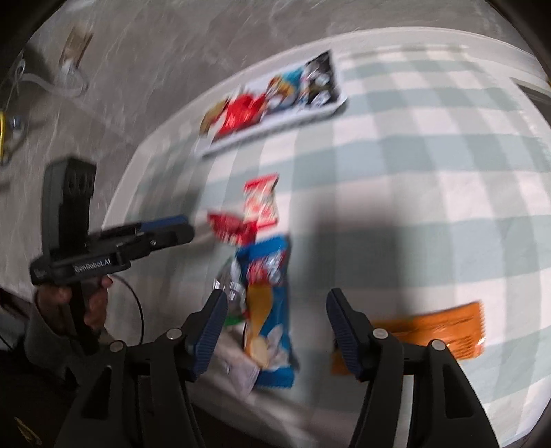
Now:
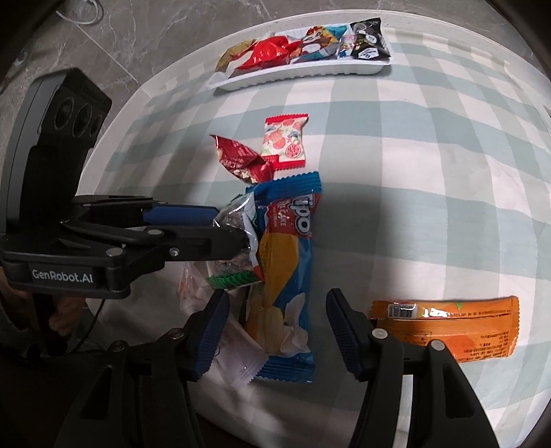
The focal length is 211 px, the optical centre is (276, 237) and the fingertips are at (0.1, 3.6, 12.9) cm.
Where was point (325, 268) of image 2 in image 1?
[296, 304]
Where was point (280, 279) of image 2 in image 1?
[261, 316]
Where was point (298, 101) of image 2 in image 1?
[269, 160]
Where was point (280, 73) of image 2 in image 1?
[252, 134]
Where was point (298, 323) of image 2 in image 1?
[278, 346]
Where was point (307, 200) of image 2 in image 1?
[277, 256]
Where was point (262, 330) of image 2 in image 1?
[254, 352]
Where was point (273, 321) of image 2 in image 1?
[260, 346]
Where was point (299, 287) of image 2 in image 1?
[277, 320]
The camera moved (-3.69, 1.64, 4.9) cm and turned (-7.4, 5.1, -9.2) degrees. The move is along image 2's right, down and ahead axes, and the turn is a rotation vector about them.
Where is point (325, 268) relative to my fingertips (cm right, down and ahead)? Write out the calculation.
Match in image 1: (296, 304)
Lens distortion: small
With the camera's turn undone = (296, 304) rotated by (7.4, -5.1, 9.2) degrees = (268, 276)
Shift in x = 268 - 325 = -57 px
Pixels from centre = 268 - 276 = -8 px
Depth = (focal length · move right - pixels from centre · move ahead) / shift = (211 · (-3.69) - (-8) · 4.9) / (-57) = (-778.59 - (-39.2)) / (-57) = -739.39 / (-57) = 13.0 cm
Right of the camera = (x - centre x) · depth / focal length = (325 - 276) · 13.0 / 211 = 3.0 cm
Down from the camera = (y - centre y) · depth / focal length = (268 - 237) · 13.0 / 211 = 1.9 cm
From the fingertips = (right, down, depth) - fingertips = (3.0, 1.9, 13.0) - (0.1, 3.6, 12.9) = (2.9, -1.7, 0.1) cm
Between the fingers? maybe
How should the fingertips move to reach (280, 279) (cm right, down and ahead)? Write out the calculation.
Match in image 1: (261, 316)
Lens distortion: small
With the camera's turn undone = (261, 316) rotated by (7.4, -5.1, 9.2) degrees = (233, 282)
Shift in x = 233 - 280 = -47 px
Pixels from centre = 233 - 276 = -43 px
Depth = (focal length · move right - pixels from centre · move ahead) / shift = (211 · (-3.69) - (-43) · 4.9) / (-47) = (-778.59 - (-210.7)) / (-47) = -567.89 / (-47) = 12.1 cm
Right of the camera = (x - centre x) · depth / focal length = (280 - 276) · 12.1 / 211 = 0.2 cm
Down from the camera = (y - centre y) · depth / focal length = (279 - 237) · 12.1 / 211 = 2.4 cm
From the fingertips = (right, down, depth) - fingertips = (0.2, 2.4, 12.1) - (0.1, 3.6, 12.9) = (0.1, -1.2, -0.8) cm
Between the fingers? maybe
